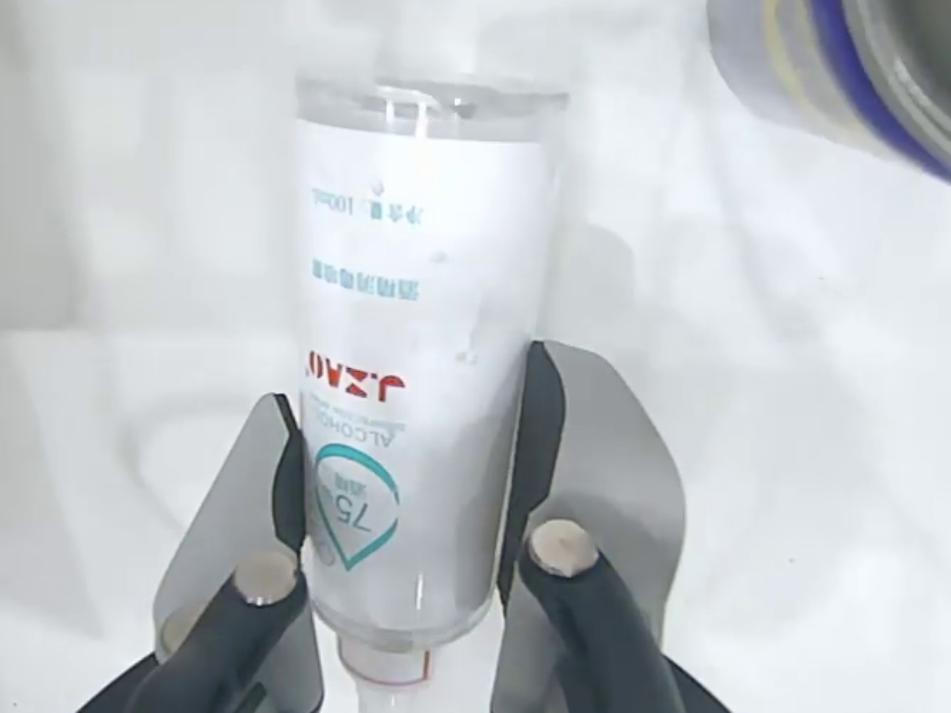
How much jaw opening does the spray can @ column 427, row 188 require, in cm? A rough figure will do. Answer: Around 3 centimetres across.
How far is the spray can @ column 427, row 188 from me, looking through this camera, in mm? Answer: It's about 86 millimetres away.
